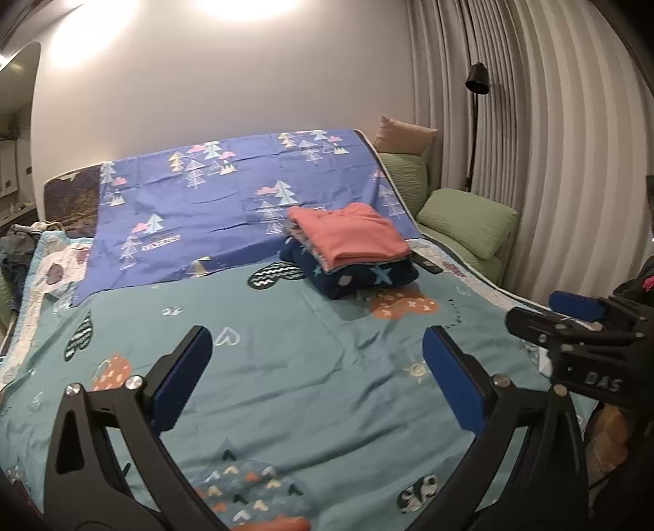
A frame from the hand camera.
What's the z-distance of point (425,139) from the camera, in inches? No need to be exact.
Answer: 52 inches
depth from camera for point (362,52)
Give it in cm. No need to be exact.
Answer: 121 centimetres
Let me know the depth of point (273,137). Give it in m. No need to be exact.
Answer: 1.22 metres
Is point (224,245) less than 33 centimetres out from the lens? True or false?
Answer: false
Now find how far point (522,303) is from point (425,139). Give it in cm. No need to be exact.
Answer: 115 centimetres
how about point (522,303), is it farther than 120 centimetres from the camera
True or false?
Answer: false
